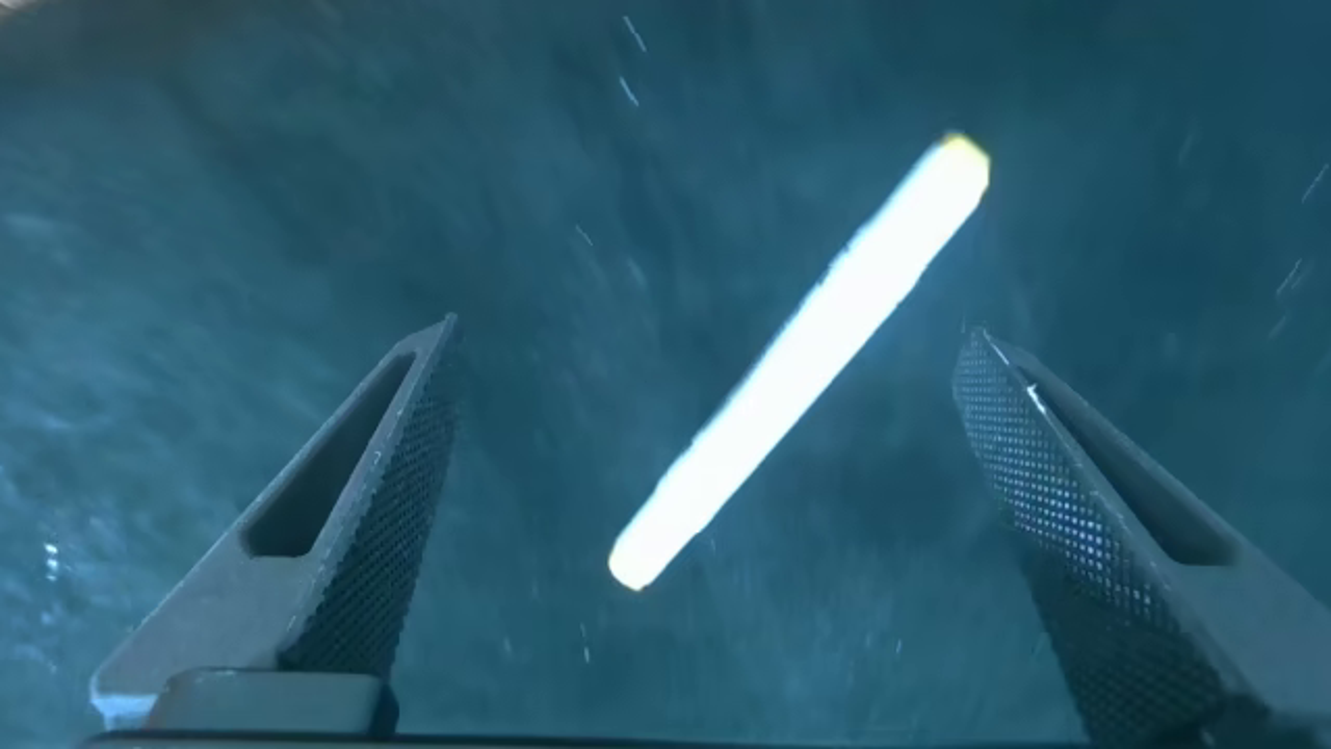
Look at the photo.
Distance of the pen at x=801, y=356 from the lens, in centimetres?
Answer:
18.1
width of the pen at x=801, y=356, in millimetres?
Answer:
19
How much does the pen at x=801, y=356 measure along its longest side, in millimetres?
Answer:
155
